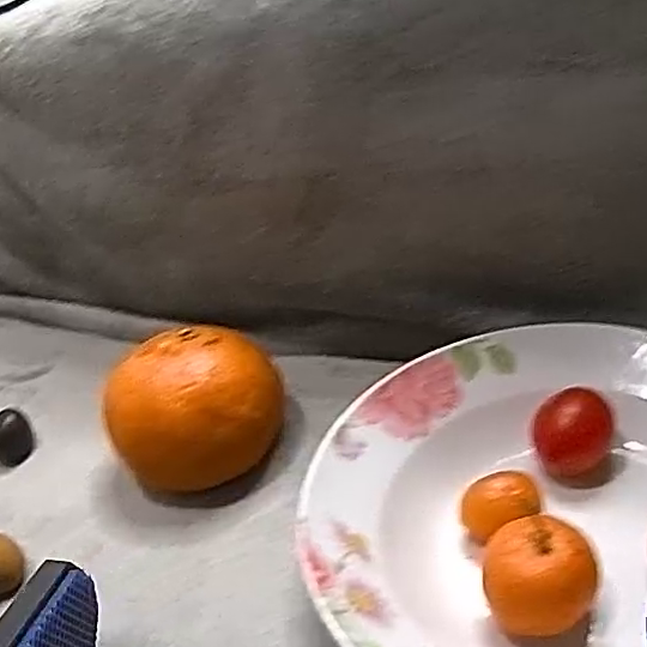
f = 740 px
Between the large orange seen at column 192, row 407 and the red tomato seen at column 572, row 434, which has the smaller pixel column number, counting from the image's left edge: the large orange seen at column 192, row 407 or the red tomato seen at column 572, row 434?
the large orange
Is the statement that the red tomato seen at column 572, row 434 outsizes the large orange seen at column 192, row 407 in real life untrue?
yes
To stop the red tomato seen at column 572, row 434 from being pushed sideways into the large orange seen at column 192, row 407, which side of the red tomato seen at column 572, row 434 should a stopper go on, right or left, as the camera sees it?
left
